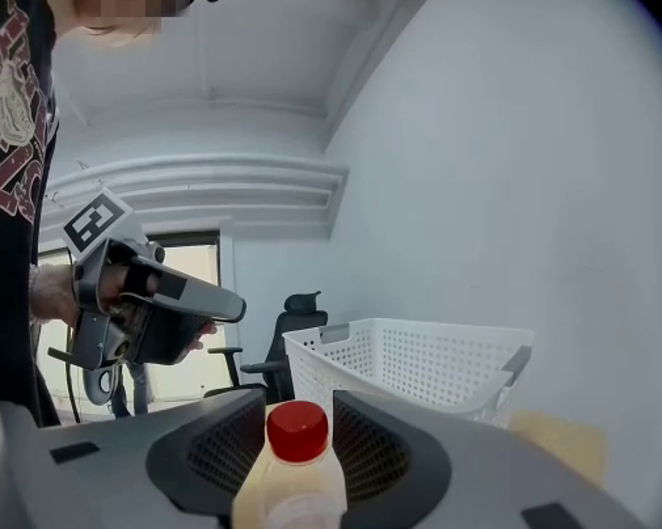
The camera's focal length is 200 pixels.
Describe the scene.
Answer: A small bottle with a red cap is held between the dark gripper fingers at the bottom of the view. Behind it are a white perforated basket and a black office chair in a white-walled room. On the left, a person in a dark printed shirt holds a handheld device with a black-and-white marker on it.
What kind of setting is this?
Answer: It is an indoor room with white walls and an office chair.
What's the difference between how far pixel 175,142 is and how far pixel 129,193 is from the camera?
Answer: 0.33 m
What depth would a depth sensor at the camera report for the red cap seen at 298,432?
Answer: 0.08 m
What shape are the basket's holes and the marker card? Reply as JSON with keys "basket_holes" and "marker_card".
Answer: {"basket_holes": "small and roundish", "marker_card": "square"}
Find the distance between pixel 361,221 and the red cap seen at 298,432.
Answer: 1.48 m
